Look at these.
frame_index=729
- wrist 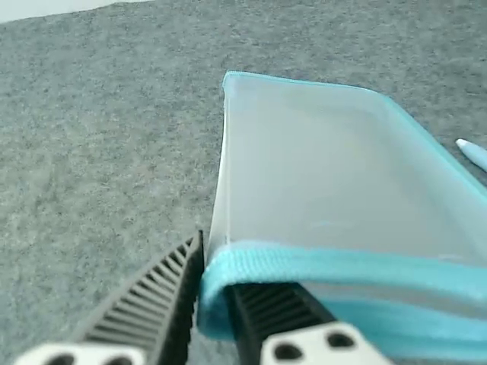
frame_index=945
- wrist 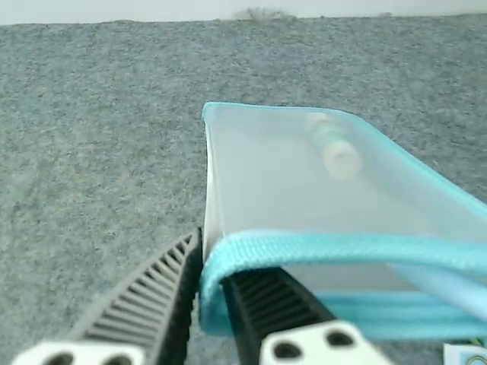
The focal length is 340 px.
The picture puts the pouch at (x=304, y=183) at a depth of 0.210 m.
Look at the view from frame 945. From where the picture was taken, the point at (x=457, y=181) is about 0.247 m away.
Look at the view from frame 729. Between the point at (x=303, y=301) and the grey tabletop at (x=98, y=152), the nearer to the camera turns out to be the point at (x=303, y=301).
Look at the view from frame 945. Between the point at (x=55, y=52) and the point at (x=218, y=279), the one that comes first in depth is the point at (x=218, y=279).
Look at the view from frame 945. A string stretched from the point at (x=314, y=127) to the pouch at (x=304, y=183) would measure 0.059 m.
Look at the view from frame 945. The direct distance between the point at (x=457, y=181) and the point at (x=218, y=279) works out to 0.216 m.
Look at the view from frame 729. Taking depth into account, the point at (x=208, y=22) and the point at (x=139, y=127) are 0.130 m apart.
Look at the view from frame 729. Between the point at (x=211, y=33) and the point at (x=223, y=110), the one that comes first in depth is the point at (x=223, y=110).
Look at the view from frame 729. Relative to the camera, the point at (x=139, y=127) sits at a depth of 0.264 m.
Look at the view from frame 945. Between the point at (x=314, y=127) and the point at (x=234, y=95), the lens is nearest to the point at (x=314, y=127).
